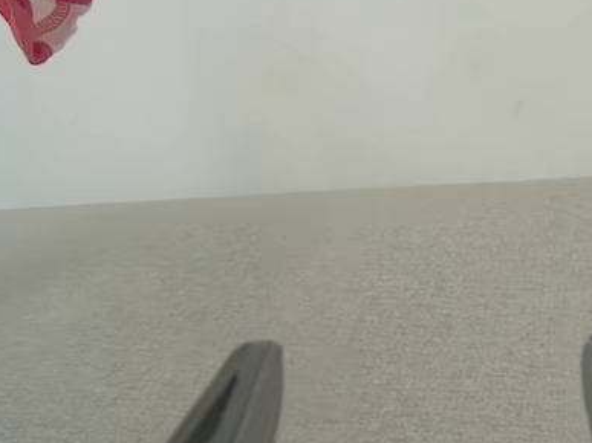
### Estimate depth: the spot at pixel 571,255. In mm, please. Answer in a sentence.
From where the picture was taken, the spot at pixel 571,255 is about 349mm away.

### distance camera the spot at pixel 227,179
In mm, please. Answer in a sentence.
The spot at pixel 227,179 sits 794mm from the camera.

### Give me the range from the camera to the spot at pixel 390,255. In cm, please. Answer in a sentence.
In camera coordinates, the spot at pixel 390,255 has a depth of 39.6cm.

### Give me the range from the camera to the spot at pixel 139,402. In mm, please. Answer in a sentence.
The range from the camera to the spot at pixel 139,402 is 327mm.

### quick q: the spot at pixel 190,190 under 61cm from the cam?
nope

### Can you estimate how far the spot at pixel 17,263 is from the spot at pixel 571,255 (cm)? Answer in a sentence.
From the spot at pixel 571,255 to the spot at pixel 17,263 it is 34.6cm.

